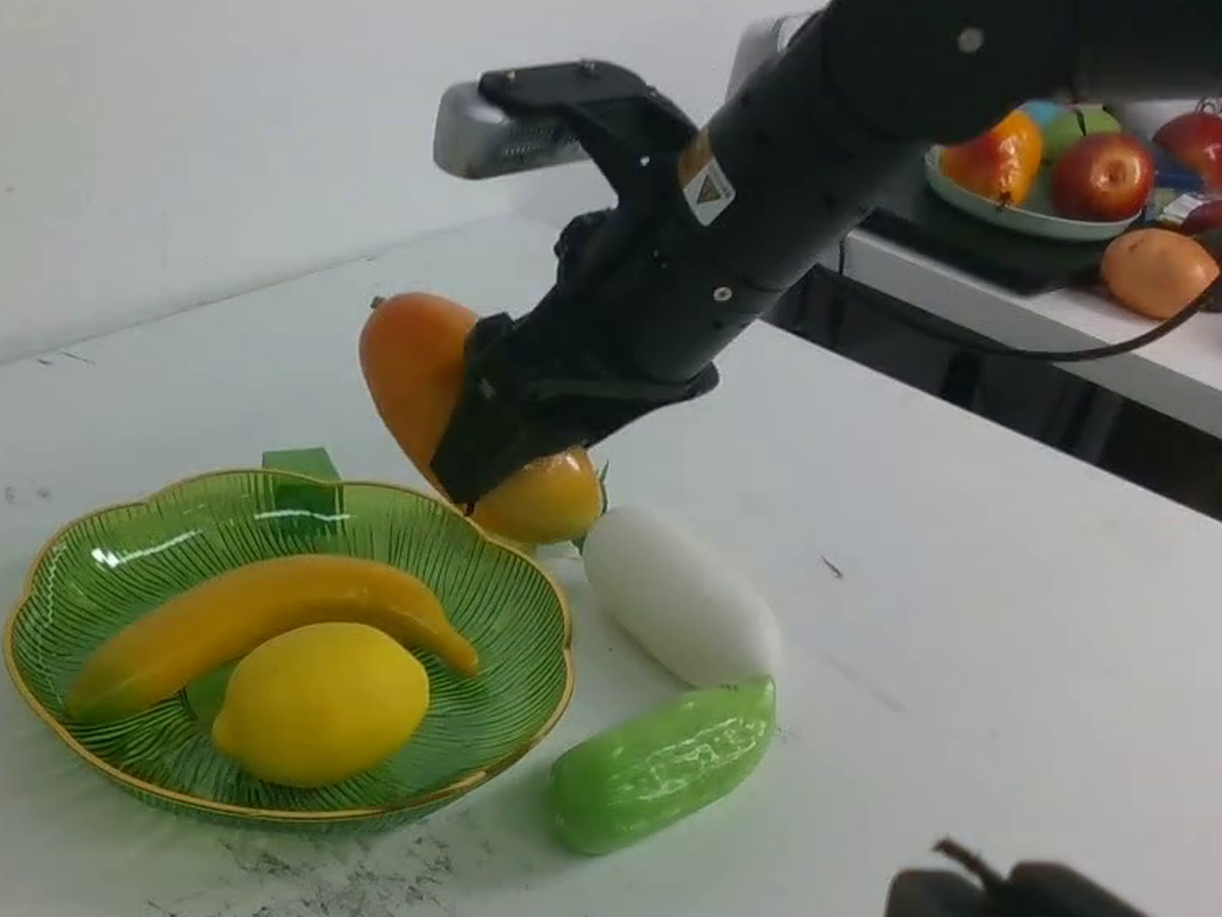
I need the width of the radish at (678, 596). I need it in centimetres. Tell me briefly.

The real width of the radish at (678, 596) is roughly 5.5 centimetres.

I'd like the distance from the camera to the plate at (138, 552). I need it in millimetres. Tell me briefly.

From where the picture was taken, the plate at (138, 552) is about 717 millimetres away.

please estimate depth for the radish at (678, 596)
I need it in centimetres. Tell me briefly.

From the lens, the radish at (678, 596) is about 68.7 centimetres away.

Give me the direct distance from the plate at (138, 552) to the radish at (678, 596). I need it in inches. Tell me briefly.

The 3D distance between the plate at (138, 552) and the radish at (678, 596) comes to 10.2 inches.

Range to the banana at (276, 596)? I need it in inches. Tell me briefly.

The depth of the banana at (276, 596) is 26.0 inches.

